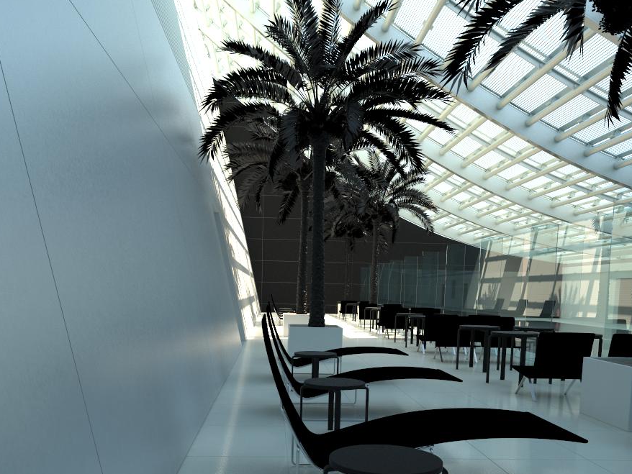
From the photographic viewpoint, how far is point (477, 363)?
469 inches

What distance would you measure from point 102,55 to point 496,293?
11.5 m

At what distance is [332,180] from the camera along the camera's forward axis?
708 inches

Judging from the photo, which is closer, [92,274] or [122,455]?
[122,455]

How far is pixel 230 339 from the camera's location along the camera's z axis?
11.3m

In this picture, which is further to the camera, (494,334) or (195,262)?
(494,334)

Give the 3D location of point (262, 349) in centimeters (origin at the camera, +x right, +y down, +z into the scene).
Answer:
(-118, 245, 1361)

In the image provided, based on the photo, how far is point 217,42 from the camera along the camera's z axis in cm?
3086

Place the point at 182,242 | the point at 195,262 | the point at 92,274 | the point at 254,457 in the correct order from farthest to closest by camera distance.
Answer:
1. the point at 195,262
2. the point at 182,242
3. the point at 254,457
4. the point at 92,274

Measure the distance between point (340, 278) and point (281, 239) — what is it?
4.12m

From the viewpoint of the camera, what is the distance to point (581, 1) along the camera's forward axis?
5.78m

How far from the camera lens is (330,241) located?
3712cm

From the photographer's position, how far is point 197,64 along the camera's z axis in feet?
72.0

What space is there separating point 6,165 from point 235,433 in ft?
12.0

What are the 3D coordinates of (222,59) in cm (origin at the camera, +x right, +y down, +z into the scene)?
(-473, -878, 3404)

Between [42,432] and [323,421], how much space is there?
168 inches

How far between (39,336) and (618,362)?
20.9ft

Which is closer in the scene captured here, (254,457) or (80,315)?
(80,315)

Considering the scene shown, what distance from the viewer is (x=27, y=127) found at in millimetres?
2960

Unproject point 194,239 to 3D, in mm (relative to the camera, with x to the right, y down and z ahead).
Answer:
(-1706, 44, 8956)

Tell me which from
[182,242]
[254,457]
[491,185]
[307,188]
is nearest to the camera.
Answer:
[254,457]

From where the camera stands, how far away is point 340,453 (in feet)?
9.91

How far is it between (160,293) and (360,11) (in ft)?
49.8
